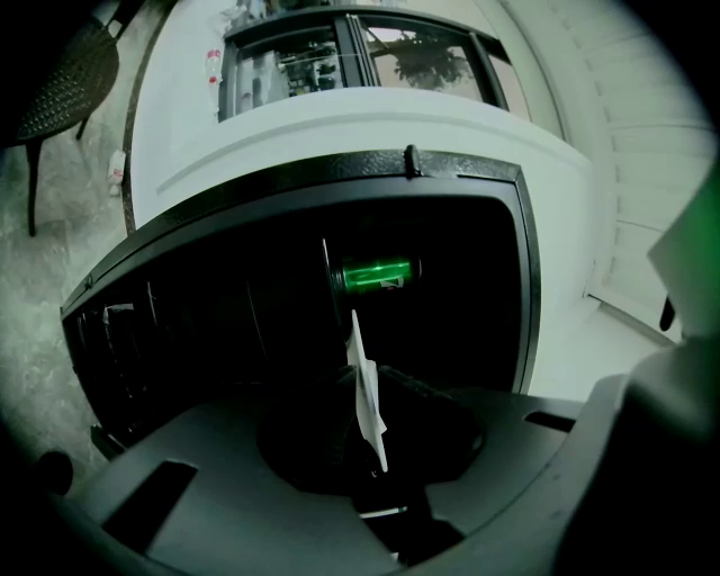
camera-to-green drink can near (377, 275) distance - 9.0 inches
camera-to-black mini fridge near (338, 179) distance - 3.4 inches
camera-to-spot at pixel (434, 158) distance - 3.5 inches
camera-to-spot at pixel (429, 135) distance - 14.5 inches
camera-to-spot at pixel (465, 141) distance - 14.9 inches
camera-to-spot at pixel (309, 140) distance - 13.5 inches
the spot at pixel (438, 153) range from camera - 3.5 inches
